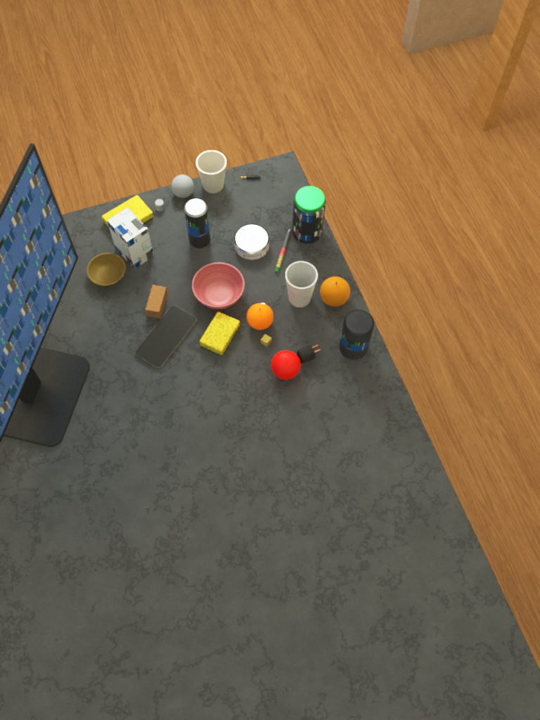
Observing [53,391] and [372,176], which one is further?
[372,176]

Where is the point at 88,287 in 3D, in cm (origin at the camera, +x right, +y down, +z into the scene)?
(-43.5, -17.2, 184.8)

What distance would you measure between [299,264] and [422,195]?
3.901 feet

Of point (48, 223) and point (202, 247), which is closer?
point (48, 223)

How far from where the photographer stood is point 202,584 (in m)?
1.545

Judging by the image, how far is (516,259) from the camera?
2.672m

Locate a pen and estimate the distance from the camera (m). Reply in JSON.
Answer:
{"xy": [283, 251], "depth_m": 1.886}

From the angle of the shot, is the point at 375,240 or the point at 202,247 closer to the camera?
the point at 202,247

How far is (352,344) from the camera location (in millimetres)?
1702

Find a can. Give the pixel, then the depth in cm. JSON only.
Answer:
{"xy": [356, 334], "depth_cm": 166.1}

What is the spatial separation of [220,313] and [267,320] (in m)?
0.114

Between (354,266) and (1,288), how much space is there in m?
1.477

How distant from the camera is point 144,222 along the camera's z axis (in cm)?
192.6

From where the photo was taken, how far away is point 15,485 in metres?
1.633

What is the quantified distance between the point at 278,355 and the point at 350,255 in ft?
3.468

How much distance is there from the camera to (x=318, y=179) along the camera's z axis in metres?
2.818

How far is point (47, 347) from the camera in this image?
177.7 cm

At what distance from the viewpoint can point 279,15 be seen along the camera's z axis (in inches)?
125.72

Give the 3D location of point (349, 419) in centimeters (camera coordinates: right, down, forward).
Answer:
(17.6, 13.1, 170.4)
